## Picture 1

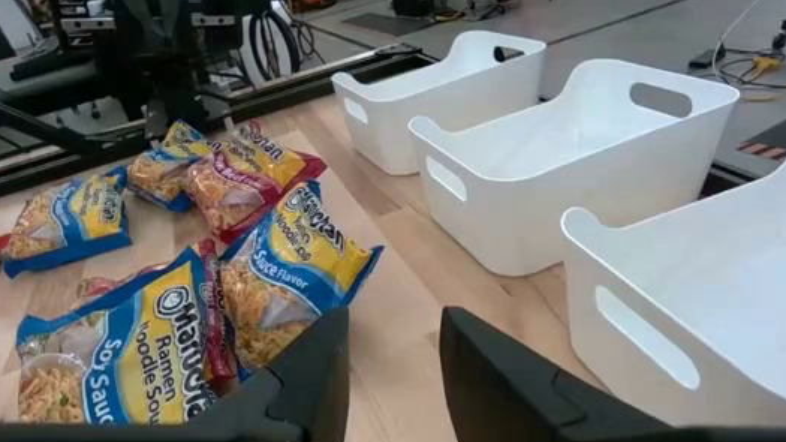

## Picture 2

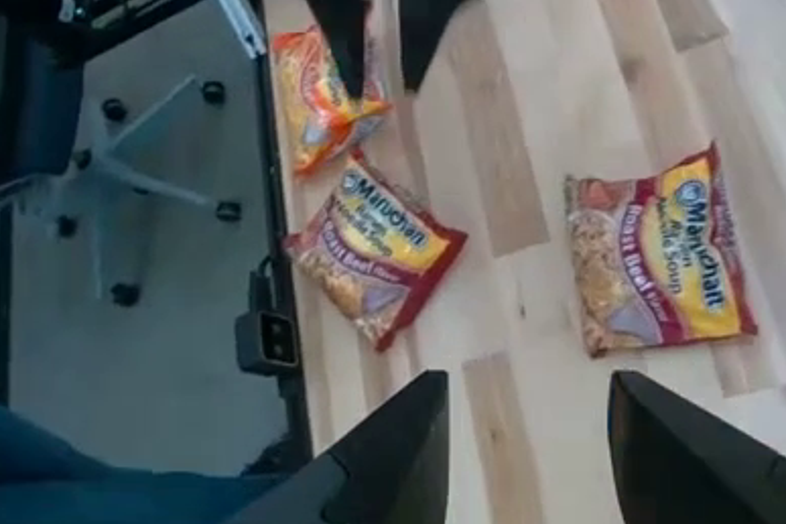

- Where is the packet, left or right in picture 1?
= left
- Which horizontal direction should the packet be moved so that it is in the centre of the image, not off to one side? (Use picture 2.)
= left
